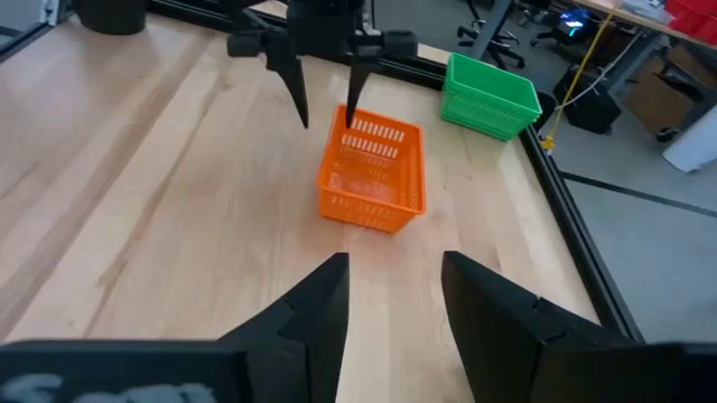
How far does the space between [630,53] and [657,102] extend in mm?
637

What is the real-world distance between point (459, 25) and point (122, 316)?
3.770 m

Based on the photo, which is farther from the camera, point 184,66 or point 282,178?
point 184,66

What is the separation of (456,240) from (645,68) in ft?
12.095

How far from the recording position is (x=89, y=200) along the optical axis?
330mm

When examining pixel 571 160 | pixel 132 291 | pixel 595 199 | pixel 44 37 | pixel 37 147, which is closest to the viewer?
pixel 132 291

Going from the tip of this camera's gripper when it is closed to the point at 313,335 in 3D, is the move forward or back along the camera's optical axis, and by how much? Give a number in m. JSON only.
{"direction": "back", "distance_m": 0.049}

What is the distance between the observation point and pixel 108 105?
0.414m

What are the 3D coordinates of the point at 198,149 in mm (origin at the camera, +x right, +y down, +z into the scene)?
(-181, -62, 407)

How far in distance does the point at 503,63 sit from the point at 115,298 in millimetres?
3383

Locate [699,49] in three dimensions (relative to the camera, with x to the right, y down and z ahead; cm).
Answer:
(256.8, -117.0, 273.2)

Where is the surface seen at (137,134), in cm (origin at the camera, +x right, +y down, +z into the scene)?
(-24.4, -7.7, 39.7)

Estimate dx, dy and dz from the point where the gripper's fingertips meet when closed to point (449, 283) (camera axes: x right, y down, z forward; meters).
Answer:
(0.014, 0.003, -0.011)

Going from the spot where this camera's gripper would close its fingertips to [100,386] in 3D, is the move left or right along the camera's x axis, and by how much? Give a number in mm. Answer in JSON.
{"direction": "left", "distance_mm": 37}

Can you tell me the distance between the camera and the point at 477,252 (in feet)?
1.381

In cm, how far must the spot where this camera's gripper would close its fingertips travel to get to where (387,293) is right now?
25.3

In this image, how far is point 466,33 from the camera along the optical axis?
320.9 centimetres

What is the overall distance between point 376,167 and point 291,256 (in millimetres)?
179

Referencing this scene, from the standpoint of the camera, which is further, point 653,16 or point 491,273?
point 653,16

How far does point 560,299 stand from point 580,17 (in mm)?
3855

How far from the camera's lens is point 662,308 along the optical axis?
63.74 inches

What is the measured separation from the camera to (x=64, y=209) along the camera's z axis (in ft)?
1.041

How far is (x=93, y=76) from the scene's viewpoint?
1.438 feet

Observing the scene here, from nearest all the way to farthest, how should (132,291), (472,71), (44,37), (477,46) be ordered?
(132,291), (44,37), (472,71), (477,46)

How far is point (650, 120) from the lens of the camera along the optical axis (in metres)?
2.965

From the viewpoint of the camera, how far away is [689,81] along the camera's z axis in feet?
9.136

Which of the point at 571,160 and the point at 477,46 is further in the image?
the point at 477,46
